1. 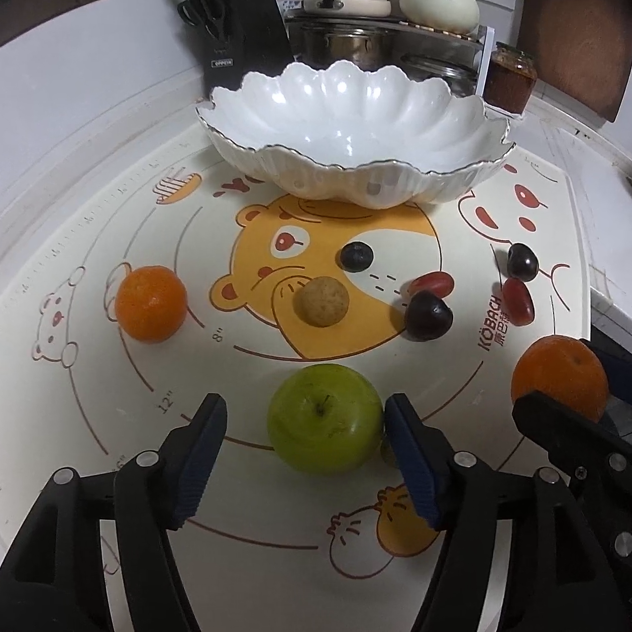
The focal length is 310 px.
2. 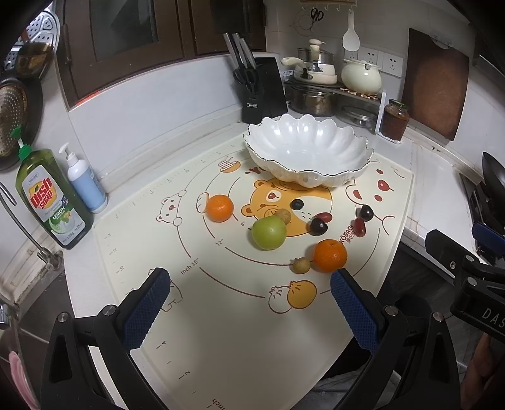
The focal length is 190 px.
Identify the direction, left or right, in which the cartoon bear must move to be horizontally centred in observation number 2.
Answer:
Right
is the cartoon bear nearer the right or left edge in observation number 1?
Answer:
Left
